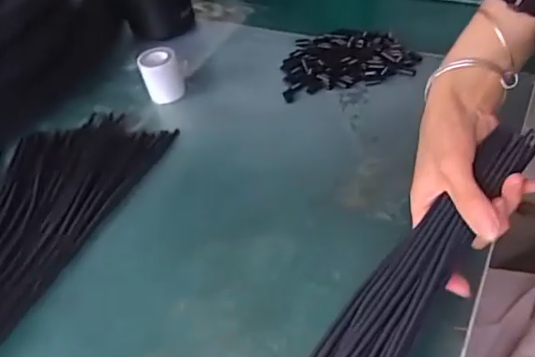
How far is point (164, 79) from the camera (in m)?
0.635
